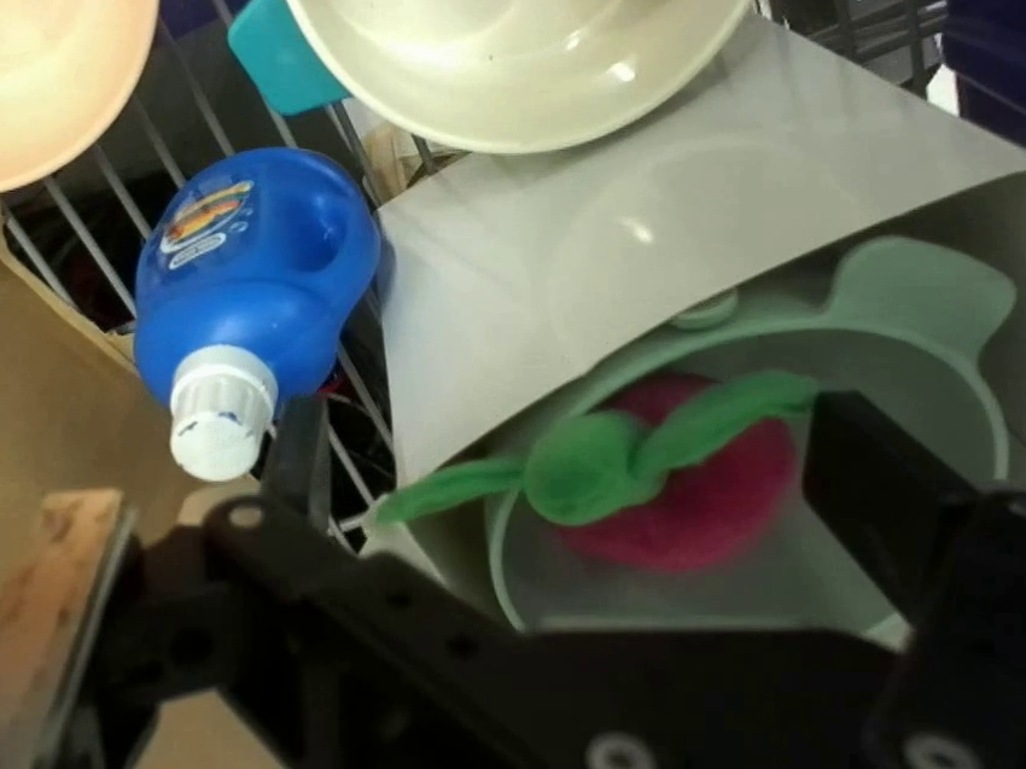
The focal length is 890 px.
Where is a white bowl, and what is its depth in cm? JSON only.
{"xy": [508, 52], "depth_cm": 27.5}
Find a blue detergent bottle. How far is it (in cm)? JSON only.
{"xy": [256, 266], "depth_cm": 22.4}
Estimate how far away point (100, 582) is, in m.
0.102
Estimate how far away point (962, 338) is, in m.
0.180
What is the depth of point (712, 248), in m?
0.190
